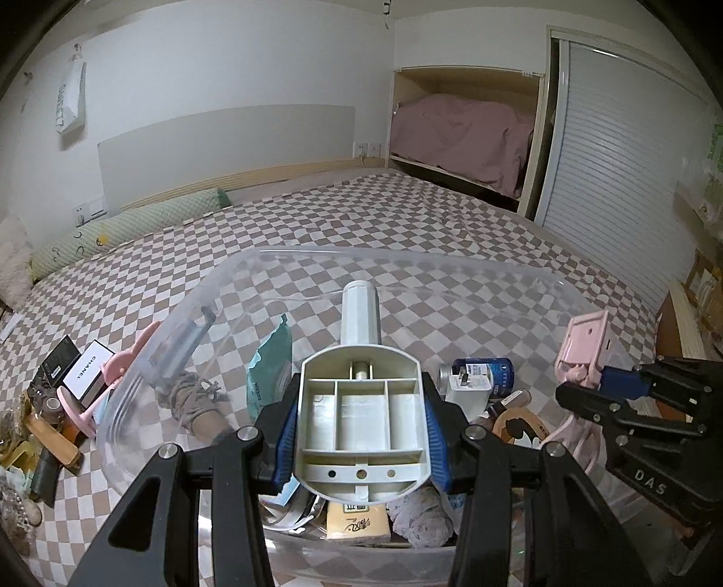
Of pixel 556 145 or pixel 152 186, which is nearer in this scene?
pixel 556 145

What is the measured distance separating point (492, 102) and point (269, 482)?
1.322 meters

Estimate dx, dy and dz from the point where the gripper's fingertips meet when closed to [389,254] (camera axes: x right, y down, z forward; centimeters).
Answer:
(3.1, -8.9, 13.8)

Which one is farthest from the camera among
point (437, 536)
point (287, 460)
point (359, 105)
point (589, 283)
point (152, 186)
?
point (359, 105)

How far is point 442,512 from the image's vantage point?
0.563 feet

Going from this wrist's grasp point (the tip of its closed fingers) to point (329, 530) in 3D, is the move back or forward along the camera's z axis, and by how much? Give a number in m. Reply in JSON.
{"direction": "forward", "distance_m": 0.049}

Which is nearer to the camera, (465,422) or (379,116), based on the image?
(465,422)

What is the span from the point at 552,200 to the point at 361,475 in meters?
1.100

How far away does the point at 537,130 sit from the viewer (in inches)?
26.79

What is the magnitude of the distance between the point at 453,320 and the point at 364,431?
43.2cm

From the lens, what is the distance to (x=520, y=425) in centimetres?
21.6

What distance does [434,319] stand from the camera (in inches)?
19.34

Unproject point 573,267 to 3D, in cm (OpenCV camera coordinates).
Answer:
(65.0, -12.8, 65.3)

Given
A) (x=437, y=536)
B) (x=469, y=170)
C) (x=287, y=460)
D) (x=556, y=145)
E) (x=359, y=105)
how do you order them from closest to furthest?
(x=287, y=460) < (x=437, y=536) < (x=556, y=145) < (x=469, y=170) < (x=359, y=105)

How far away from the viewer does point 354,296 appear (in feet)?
0.476

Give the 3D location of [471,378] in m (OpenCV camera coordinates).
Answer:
(0.121, 0.074, 0.276)

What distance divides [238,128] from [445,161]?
35.56 inches

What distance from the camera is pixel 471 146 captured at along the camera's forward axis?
0.938 m

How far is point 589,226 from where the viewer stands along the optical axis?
0.690m

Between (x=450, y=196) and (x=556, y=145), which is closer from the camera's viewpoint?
(x=556, y=145)

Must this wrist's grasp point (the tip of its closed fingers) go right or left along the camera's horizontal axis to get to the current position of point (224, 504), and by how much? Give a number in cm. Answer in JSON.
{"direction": "left", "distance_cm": 3.2}

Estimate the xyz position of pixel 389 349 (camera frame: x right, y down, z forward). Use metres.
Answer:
(0.013, 0.016, 0.114)

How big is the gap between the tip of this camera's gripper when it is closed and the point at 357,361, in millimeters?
17

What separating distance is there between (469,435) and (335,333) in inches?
15.48

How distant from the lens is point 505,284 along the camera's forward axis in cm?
27.2

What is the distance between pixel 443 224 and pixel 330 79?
87.2 cm

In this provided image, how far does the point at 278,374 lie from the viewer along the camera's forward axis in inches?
10.36
